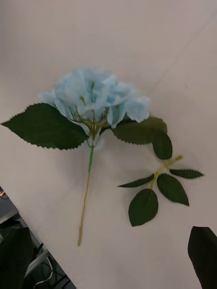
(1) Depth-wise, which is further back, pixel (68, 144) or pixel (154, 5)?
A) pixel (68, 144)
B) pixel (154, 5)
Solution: B
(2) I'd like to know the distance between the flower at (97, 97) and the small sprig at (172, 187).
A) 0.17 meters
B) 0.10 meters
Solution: A
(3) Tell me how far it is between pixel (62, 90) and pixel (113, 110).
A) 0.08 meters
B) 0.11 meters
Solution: A
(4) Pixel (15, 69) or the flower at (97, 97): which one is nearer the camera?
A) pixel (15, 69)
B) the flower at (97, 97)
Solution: B
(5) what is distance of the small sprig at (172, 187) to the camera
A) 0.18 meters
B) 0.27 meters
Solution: B
